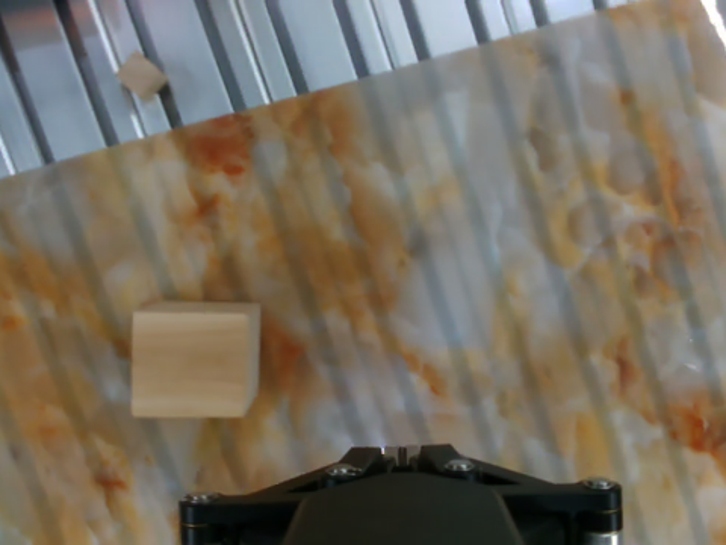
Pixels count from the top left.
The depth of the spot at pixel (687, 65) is 44.2 cm.
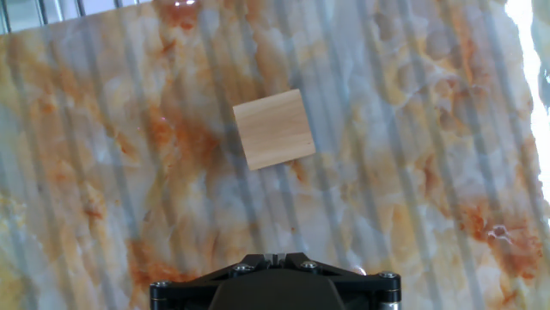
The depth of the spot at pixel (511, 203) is 39.1 cm.
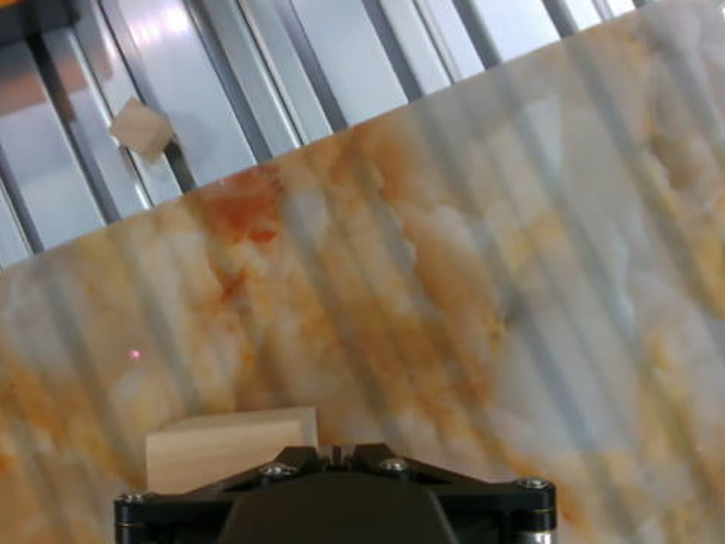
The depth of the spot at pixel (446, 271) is 32.9 cm.
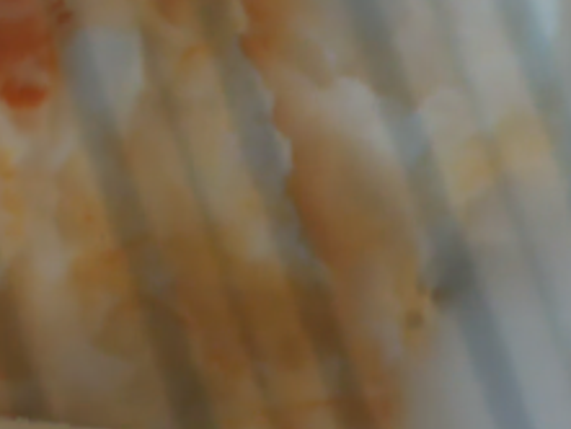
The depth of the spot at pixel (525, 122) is 32.5 cm.
